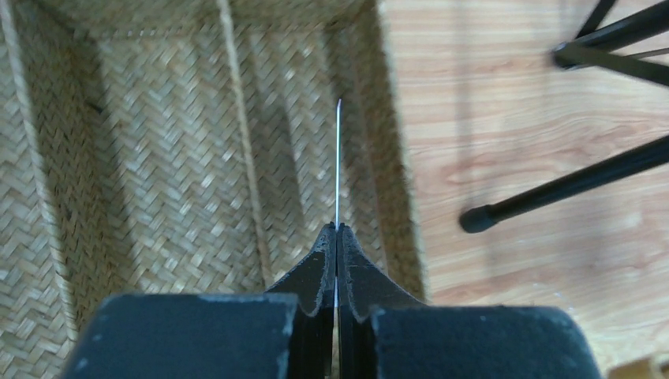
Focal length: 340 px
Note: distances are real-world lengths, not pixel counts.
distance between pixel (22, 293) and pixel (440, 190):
27.0 centimeters
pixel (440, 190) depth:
26.1 centimeters
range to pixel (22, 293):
18.8 centimeters
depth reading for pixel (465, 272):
26.8 centimeters
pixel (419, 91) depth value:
25.4 centimeters
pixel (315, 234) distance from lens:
23.3 centimeters
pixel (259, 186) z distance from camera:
22.2 centimeters
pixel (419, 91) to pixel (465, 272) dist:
14.4 centimeters
